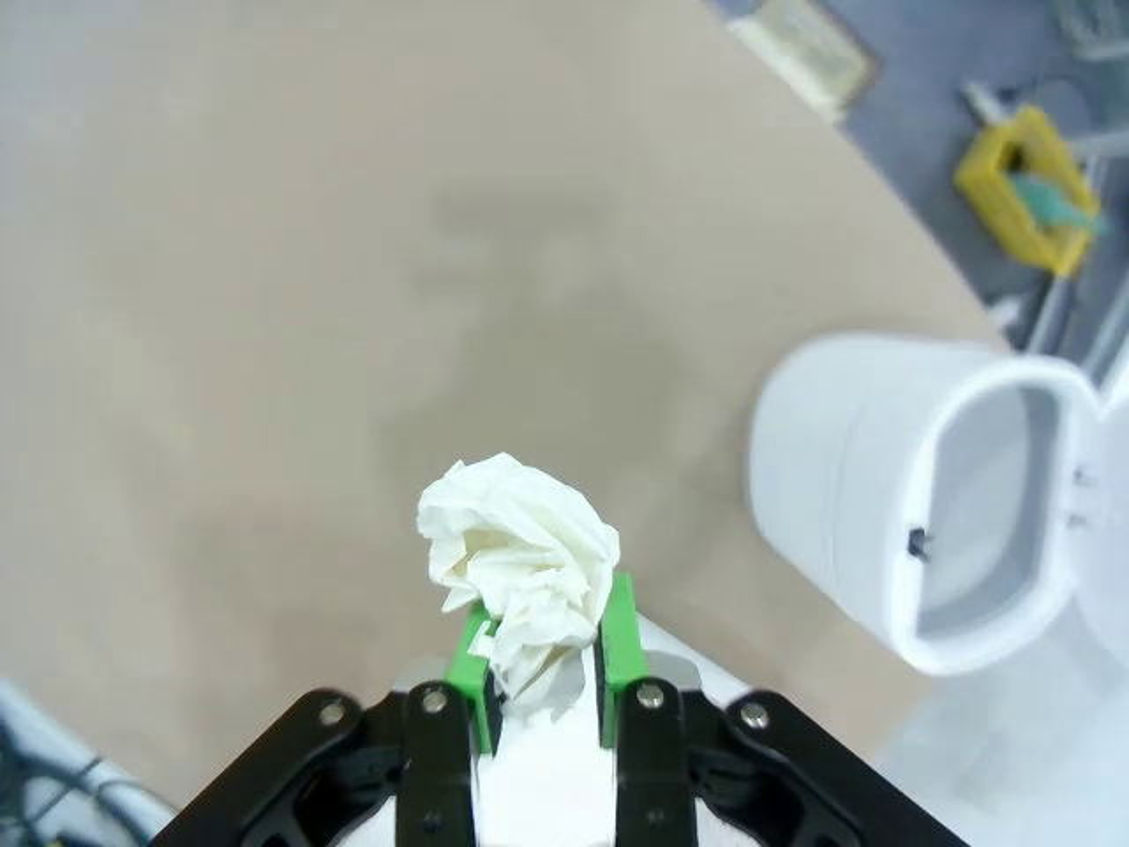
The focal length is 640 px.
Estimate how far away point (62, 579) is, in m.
0.294
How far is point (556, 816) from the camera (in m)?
0.374
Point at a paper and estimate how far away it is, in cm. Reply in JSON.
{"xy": [519, 542], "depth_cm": 12.5}
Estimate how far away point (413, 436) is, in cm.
30.8
